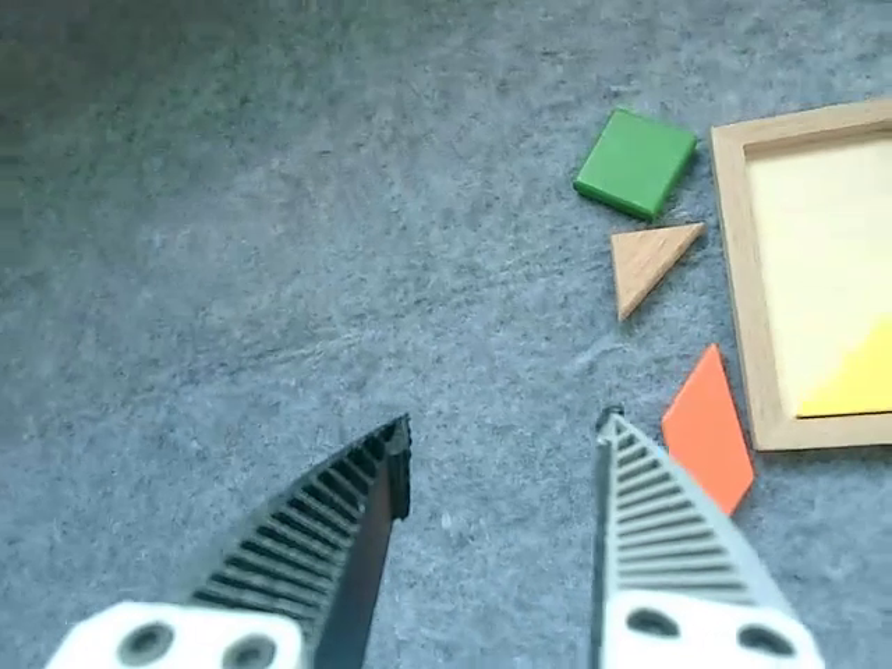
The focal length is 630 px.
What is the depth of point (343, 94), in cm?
30.6
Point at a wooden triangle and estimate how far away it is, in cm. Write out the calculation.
Position in the image: (646, 254)
Opposite edges: (619, 234), (664, 274)
Size in the image = √((664 - 619)² + (274 - 234)²) = 60 px
Actual size ≈ 2.3 cm
Distance = focal length × actual size / size in the image = 630 × 2.3 / 60 = 24.1 cm
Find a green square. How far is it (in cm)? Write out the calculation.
Position in the image: (639, 156)
Opposite edges: (612, 205), (658, 122)
Size in the image = √((658 - 612)² + (205 - 122)²) = 95 px
Actual size ≈ 3.7 cm
Distance = focal length × actual size / size in the image = 630 × 3.7 / 95 = 24.5 cm
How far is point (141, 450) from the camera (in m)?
0.300
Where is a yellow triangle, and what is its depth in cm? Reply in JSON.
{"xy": [859, 389], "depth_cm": 20.8}
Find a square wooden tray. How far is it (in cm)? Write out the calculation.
Position in the image: (803, 180)
Opposite edges: (801, 112), (821, 446)
Size in the image = √((821 - 801)² + (446 - 112)²) = 335 px
Actual size ≈ 12.0 cm
Distance = focal length × actual size / size in the image = 630 × 12.0 / 335 = 22.6 cm
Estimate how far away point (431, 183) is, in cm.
28.1
